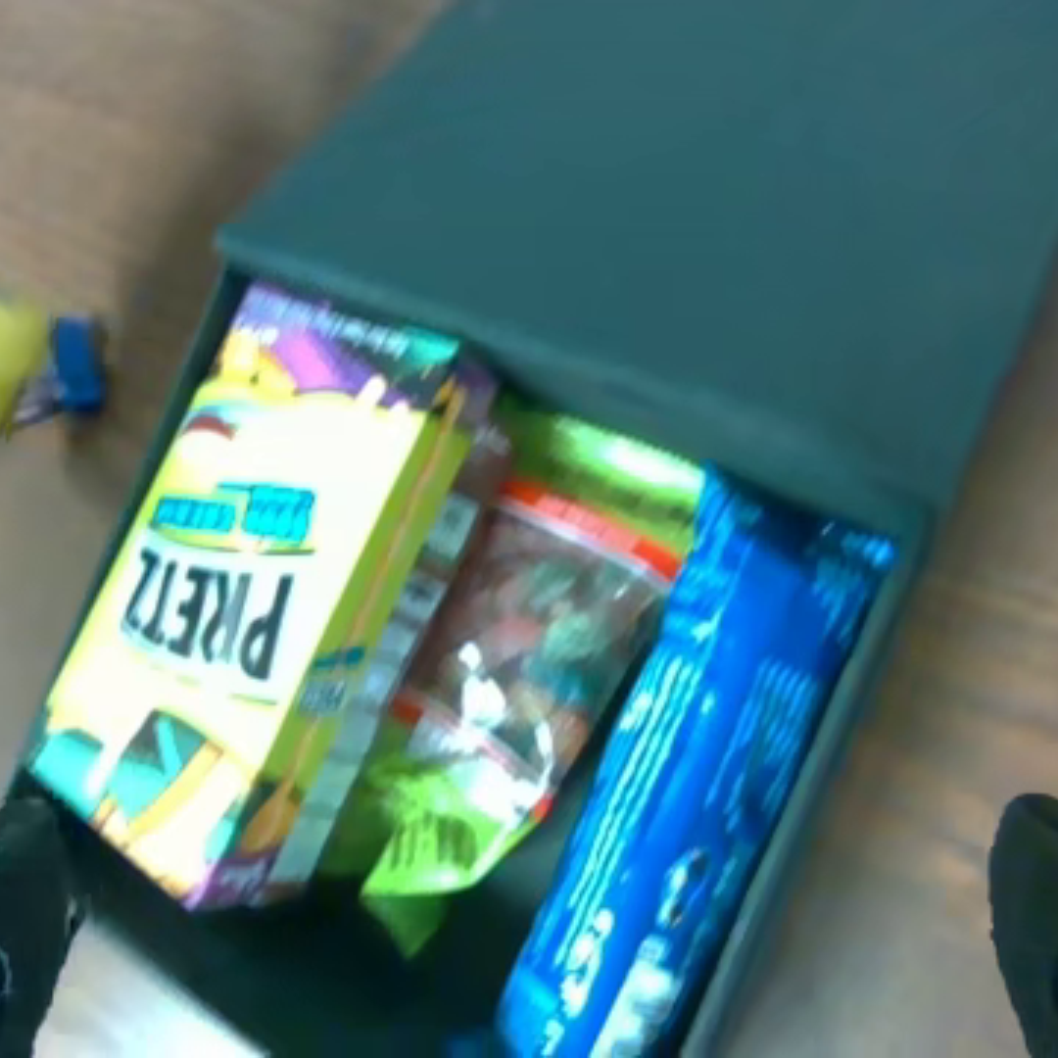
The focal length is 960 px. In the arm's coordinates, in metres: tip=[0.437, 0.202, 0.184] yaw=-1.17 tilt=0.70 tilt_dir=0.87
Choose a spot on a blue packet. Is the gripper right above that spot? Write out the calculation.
Blue packet: pixel (780, 577)
Spot straight below the gripper: (737, 775)
Gap right in the picture ≈ 0.012 m
Gap up in the picture ≈ 0.048 m
Picture right, in the arm's axes = (cos(yaw), sin(yaw)) = (cos(-1.17), sin(-1.17)) = (0.390, -0.921)
Picture up, in the arm's axes = (-sin(yaw), cos(yaw)) = (0.921, 0.390)
Move = gap right × picture right + gap up × picture up = 0.012 × (0.390, -0.921) + 0.048 × (0.921, 0.390) = (0.049, 0.008) m
New position = tip + move = (0.437, 0.202) + (0.049, 0.008) = (0.486, 0.210) m
Distance to move = √(0.049² + 0.008²) = 0.050 m
Lined up (within 0.02 m)? 0.050 ≥ 0.02, so no
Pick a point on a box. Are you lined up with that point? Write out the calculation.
Box: pixel (715, 204)
Spot straight below the gripper: (737, 775)
Gap right in the picture ≈ 0.001 m
Gap up in the picture ≈ 0.142 m
Picture right, in the arm's axes = (cos(yaw), sin(yaw)) = (cos(-1.17), sin(-1.17)) = (0.390, -0.921)
Picture up, in the arm's axes = (-sin(yaw), cos(yaw)) = (0.921, 0.390)
Move = gap right × picture right + gap up × picture up = 0.001 × (0.390, -0.921) + 0.142 × (0.921, 0.390) = (0.131, 0.054) m
New position = tip + move = (0.437, 0.202) + (0.131, 0.054) = (0.568, 0.256) m
Distance to move = √(0.131² + 0.054²) = 0.142 m
Lined up (within 0.02 m)? 0.142 ≥ 0.02, so no
